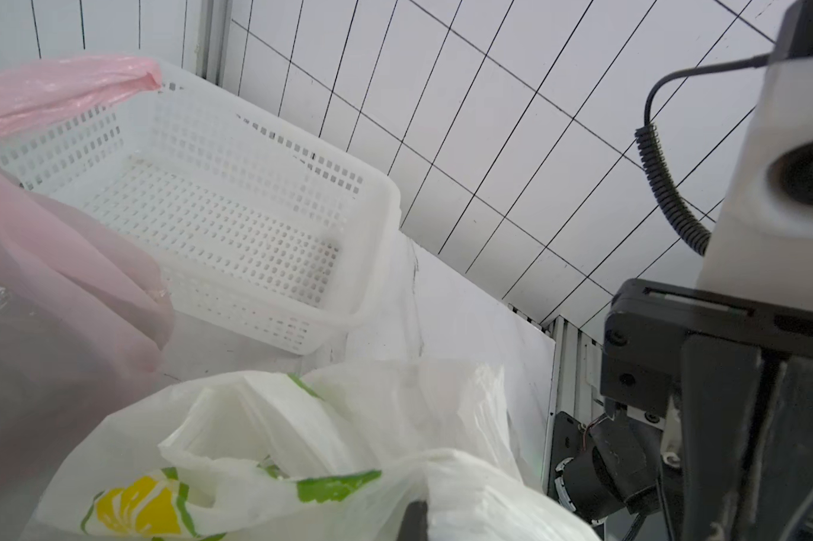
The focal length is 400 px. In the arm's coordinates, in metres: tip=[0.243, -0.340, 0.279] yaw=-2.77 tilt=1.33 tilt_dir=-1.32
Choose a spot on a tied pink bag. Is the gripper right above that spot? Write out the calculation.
Tied pink bag: pixel (2, 315)
Where the gripper would land: below the image
Gap right in the image ≈ -0.176 m
Gap up in the image ≈ 0.112 m
Image right, in the arm's axes = (cos(yaw), sin(yaw)) = (cos(-2.77), sin(-2.77)) = (-0.932, -0.363)
Image up, in the arm's axes = (-sin(yaw), cos(yaw)) = (0.363, -0.932)
Move = gap right · image right + gap up · image up = -0.176 · (-0.932, -0.363) + 0.112 · (0.363, -0.932) = (0.205, -0.040) m
Goal = tip + move = (0.243, -0.340) + (0.205, -0.040) = (0.448, -0.380) m
Distance to move = √(0.205² + (-0.040)²) = 0.209 m
Lined up (within 0.02 m)? 0.209 ≥ 0.02, so no
